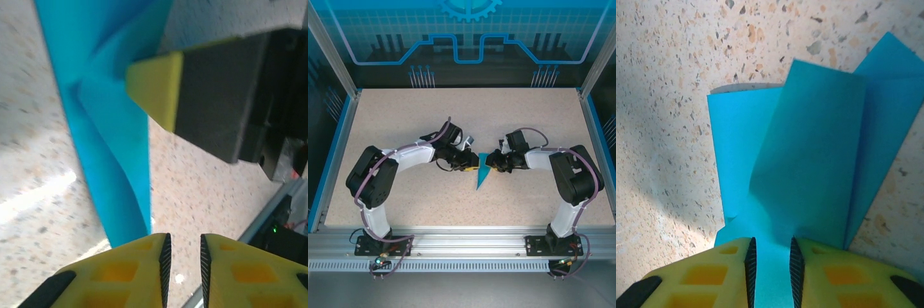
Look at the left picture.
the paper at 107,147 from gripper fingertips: 7.7 centimeters
